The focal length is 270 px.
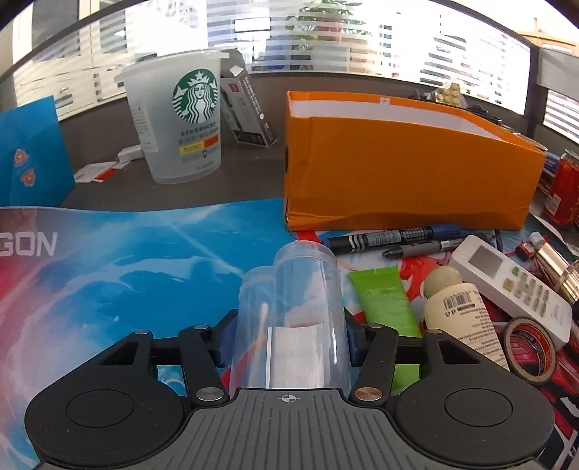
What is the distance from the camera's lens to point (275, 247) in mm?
228

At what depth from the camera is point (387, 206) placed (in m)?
0.23

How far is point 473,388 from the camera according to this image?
0.173 feet

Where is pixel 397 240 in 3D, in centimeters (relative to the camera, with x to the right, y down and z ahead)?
(9.1, -0.7, 21.8)

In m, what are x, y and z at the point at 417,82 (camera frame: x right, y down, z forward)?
(0.254, -0.335, 0.421)

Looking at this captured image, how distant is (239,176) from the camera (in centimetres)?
35.0

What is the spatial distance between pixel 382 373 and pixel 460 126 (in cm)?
44.5

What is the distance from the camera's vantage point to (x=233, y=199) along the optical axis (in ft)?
0.98

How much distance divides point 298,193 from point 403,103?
0.27 m

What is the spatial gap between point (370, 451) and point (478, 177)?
0.26 m

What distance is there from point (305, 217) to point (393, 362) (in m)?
0.18

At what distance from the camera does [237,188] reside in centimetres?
32.4

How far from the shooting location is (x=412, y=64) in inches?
15.92

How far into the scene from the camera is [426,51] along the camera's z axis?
38.2 centimetres

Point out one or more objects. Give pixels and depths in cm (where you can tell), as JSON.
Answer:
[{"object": "clear plastic cylinder container", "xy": [293, 308]}, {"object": "green tube", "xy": [387, 299], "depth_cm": 16.7}, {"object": "colourful desk mat", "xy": [145, 260], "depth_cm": 21.7}, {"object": "open orange box", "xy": [398, 158], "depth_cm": 19.9}, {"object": "dark carton", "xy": [245, 104], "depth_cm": 36.8}]

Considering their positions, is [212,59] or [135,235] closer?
[135,235]

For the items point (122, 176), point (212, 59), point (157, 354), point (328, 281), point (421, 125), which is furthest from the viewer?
point (122, 176)

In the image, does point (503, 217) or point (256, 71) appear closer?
point (503, 217)
